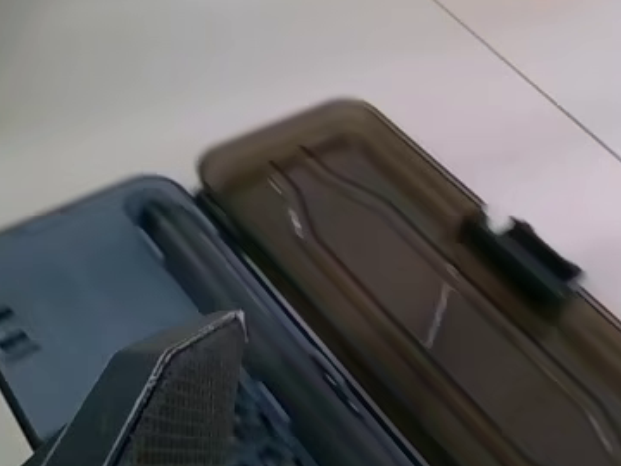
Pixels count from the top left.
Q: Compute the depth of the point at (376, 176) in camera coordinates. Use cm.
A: 28.1
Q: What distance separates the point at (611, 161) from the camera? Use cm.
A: 31.2
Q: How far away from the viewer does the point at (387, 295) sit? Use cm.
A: 24.2
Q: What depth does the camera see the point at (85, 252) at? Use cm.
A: 23.2
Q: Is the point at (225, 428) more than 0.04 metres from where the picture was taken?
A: yes
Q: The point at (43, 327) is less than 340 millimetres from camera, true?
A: yes
